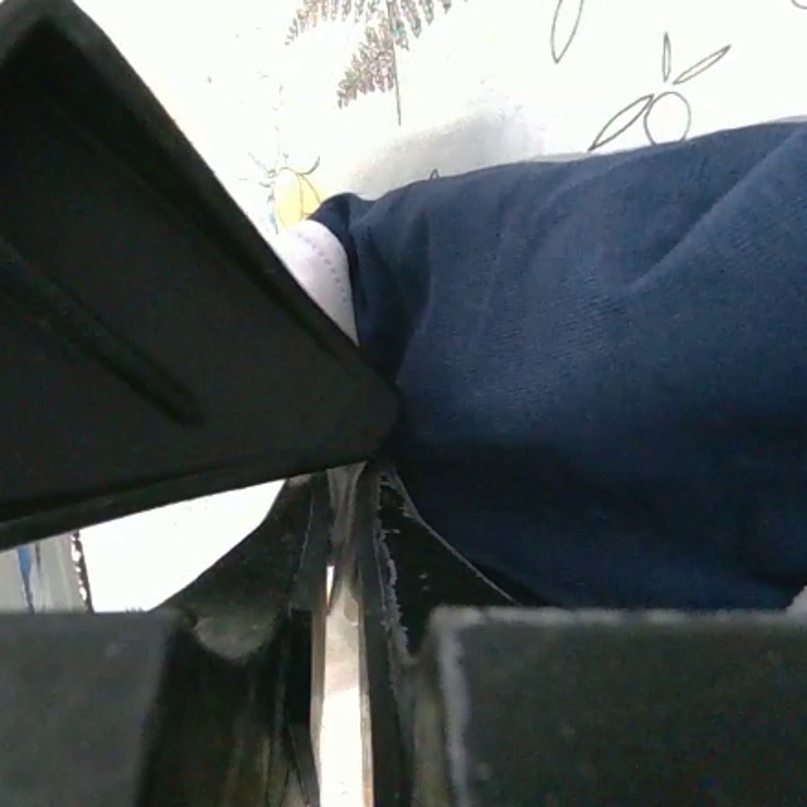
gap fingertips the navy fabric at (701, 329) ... 3in
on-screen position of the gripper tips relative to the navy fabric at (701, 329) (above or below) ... below
